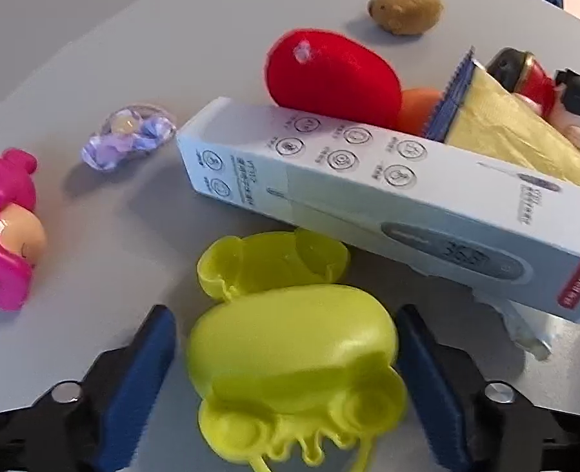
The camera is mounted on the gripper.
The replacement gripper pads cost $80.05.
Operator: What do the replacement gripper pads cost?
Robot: $80.05
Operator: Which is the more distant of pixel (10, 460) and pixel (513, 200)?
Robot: pixel (513, 200)
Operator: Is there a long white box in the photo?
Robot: Yes, there is.
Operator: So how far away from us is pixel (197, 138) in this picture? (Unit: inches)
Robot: 4.8
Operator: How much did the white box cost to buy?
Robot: The photo can't tell me that.
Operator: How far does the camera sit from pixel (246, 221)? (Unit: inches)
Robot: 5.4
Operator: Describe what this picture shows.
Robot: A gripper reaches toward a yellow-green plastic object on a grey surface, with a long white box and various small colourful items around it.
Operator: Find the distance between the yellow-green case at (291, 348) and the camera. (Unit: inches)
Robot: 3.5
